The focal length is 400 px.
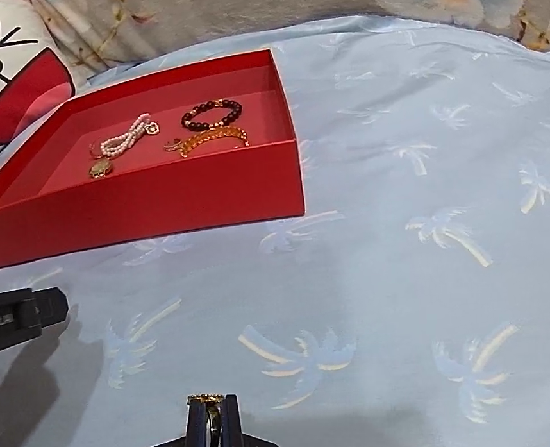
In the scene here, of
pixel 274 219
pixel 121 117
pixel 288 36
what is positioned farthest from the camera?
pixel 288 36

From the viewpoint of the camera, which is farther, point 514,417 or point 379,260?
point 379,260

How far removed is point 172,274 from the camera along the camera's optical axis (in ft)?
0.70

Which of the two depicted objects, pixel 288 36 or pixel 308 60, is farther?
pixel 288 36

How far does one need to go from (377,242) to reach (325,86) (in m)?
0.25

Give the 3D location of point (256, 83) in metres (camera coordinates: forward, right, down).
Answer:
(0.418, -0.015, -0.155)

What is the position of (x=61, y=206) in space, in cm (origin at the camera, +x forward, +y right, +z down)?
(22.1, -12.9, -1.6)

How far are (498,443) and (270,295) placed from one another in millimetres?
125

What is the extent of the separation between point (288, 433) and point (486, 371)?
88 millimetres

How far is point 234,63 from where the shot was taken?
0.40m

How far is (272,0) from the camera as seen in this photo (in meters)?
0.51

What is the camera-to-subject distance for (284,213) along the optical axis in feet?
0.77

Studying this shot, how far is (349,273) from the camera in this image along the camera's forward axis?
7.84 inches

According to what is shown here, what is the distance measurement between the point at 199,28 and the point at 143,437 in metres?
0.58

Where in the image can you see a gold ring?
[210, 399]

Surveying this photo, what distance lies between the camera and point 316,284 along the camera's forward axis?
0.20 m

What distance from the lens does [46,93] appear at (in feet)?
1.67

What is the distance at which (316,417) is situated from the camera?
0.14 m
